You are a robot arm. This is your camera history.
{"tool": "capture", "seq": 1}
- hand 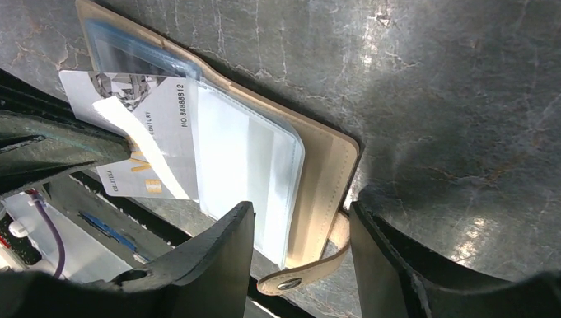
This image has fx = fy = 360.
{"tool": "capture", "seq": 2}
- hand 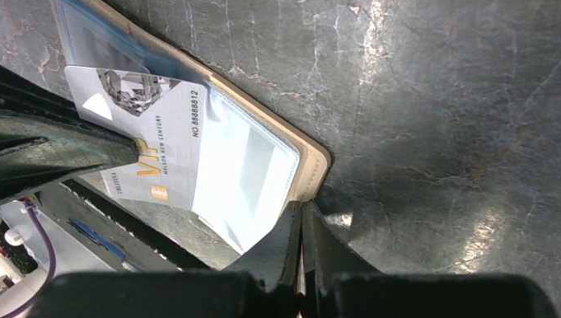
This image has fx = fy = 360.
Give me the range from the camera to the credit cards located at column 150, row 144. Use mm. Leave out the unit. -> 172
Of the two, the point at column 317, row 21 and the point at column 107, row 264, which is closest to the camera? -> point at column 317, row 21
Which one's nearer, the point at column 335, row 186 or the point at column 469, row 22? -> point at column 469, row 22
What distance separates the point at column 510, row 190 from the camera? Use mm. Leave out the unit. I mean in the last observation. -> 93
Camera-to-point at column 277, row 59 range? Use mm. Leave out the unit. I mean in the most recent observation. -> 120
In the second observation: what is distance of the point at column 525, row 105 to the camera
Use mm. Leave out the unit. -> 81
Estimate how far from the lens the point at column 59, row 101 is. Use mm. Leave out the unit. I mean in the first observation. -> 172
